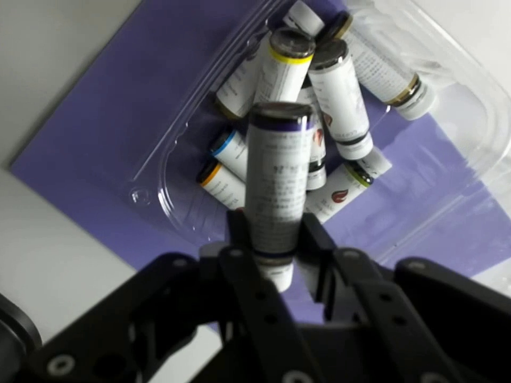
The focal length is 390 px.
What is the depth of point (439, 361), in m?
0.074
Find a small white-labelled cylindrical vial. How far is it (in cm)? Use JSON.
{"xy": [331, 71], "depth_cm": 21.4}
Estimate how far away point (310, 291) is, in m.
0.155
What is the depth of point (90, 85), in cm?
27.6
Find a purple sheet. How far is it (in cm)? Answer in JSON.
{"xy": [111, 160], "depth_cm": 30.3}
